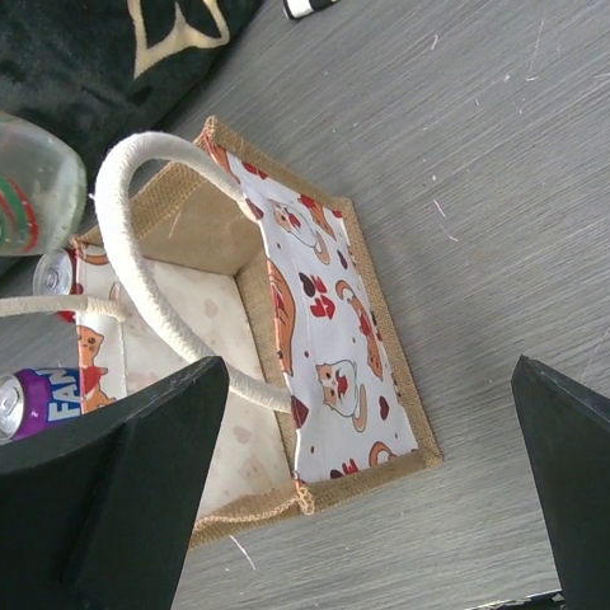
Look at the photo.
Query: Is the purple Fanta can at (x=31, y=400) at a distance of less than 50 cm from the tips of the gripper fingers? (Y/N)
Result: Y.
